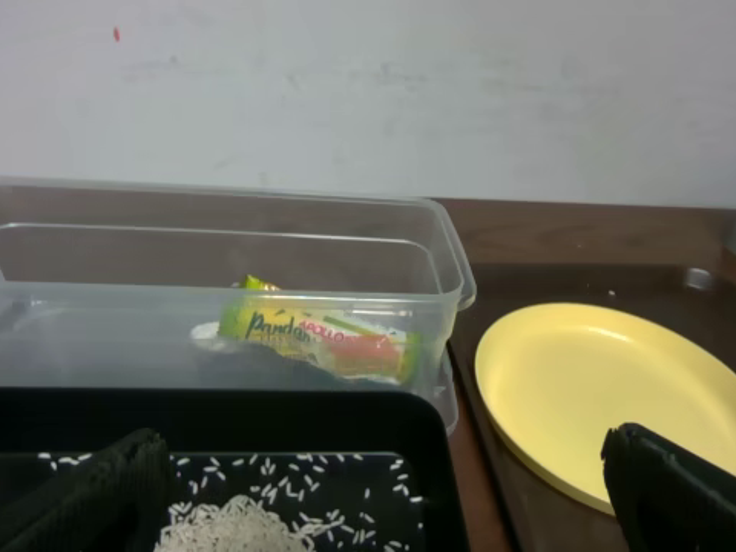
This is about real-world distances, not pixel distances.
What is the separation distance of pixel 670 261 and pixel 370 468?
41.8 centimetres

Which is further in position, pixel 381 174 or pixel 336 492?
pixel 381 174

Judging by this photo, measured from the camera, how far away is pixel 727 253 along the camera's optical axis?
54.0cm

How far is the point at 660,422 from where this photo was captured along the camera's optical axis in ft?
1.033

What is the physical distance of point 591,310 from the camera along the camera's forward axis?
392 millimetres

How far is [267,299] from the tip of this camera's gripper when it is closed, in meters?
0.162

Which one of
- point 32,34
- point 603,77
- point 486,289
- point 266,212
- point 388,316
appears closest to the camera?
point 388,316

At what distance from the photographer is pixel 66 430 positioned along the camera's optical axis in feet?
0.883

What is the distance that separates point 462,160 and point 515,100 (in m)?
0.089

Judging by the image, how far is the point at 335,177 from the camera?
1.946ft

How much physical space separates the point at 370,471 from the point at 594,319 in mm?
225

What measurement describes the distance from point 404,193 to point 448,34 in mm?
183

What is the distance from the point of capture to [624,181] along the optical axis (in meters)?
0.618

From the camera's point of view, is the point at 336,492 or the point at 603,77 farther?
the point at 603,77

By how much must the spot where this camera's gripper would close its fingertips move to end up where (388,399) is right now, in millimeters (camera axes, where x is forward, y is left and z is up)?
(177, -9, -34)

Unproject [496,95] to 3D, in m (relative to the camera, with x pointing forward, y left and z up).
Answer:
(0.556, -0.145, 0.203)

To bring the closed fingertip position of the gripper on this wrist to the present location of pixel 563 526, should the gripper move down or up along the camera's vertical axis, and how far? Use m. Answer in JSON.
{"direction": "down", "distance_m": 0.096}

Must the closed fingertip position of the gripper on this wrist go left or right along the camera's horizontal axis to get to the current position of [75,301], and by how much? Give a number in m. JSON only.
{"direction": "left", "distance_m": 0.145}

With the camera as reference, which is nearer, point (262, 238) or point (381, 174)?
point (262, 238)

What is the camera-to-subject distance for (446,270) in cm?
29.5

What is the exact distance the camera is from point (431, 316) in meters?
0.253

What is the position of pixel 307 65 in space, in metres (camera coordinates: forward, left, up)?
(0.529, 0.064, 0.223)

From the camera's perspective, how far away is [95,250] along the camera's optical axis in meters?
0.363

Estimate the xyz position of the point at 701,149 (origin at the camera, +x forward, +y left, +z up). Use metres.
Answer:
(0.602, -0.416, 0.158)

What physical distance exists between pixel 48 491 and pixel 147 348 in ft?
0.691

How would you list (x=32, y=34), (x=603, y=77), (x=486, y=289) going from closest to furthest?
(x=486, y=289) < (x=32, y=34) < (x=603, y=77)

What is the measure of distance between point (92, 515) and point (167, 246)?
12.43 inches
